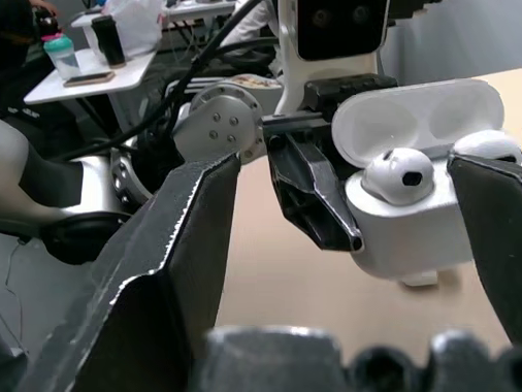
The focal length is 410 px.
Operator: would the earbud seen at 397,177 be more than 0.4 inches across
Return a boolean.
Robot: true
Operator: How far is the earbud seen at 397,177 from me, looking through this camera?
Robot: ~116 millimeters
